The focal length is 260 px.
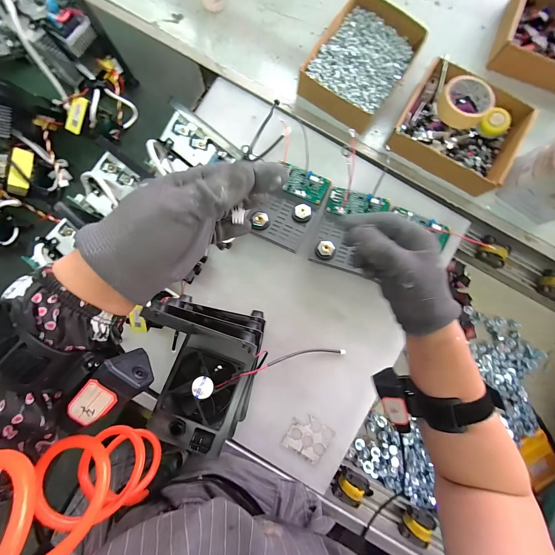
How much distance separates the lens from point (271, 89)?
1.804ft

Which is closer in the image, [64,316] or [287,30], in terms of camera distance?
[64,316]

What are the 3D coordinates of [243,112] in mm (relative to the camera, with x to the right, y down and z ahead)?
(-70, -343, 544)

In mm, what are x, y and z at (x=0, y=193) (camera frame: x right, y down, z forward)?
(-506, -154, 480)

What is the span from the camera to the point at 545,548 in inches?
9.02

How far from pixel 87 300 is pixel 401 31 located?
0.740m

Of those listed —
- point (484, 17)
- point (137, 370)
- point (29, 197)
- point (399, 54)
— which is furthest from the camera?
point (484, 17)

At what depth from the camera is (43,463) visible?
0.197m

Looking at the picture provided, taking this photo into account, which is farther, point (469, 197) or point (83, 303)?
point (469, 197)

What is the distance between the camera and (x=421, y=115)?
1.788 ft

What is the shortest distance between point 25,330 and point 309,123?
54.4 centimetres

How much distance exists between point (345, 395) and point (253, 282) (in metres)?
0.277

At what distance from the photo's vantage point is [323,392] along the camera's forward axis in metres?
0.497

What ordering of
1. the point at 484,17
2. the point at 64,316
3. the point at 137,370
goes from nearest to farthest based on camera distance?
1. the point at 64,316
2. the point at 137,370
3. the point at 484,17

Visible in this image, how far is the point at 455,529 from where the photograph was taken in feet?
0.824

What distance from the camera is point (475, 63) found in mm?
566

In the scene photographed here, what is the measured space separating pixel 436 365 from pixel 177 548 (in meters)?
0.261

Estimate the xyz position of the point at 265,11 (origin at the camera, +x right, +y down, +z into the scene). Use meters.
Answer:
(-0.026, -0.570, 0.563)

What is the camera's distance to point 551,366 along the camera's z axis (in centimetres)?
58.7

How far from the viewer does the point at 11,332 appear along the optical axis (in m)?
0.161

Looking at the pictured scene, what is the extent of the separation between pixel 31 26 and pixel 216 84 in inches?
11.49

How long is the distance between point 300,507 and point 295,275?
363 mm

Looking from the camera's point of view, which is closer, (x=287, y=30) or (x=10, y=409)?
(x=10, y=409)
